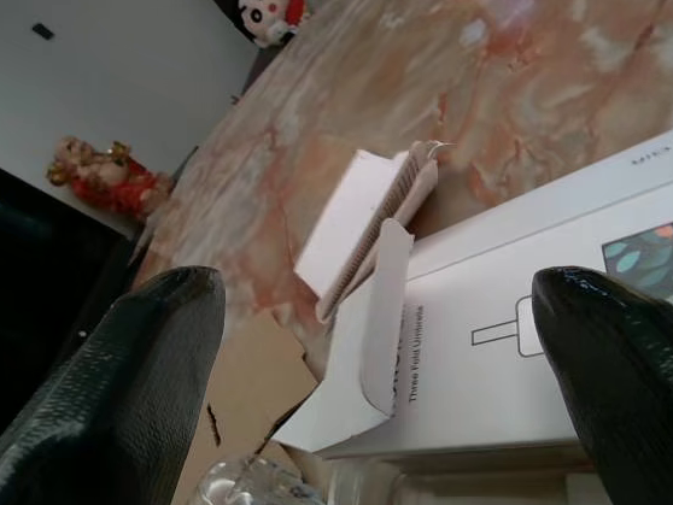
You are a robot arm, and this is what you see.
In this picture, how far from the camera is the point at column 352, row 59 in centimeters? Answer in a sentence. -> The point at column 352, row 59 appears at a camera distance of 48.2 centimetres.
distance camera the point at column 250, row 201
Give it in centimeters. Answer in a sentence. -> Seen from the camera, the point at column 250, row 201 lies at a depth of 48.8 centimetres.
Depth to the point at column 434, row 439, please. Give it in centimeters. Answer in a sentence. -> The depth of the point at column 434, row 439 is 12.3 centimetres.
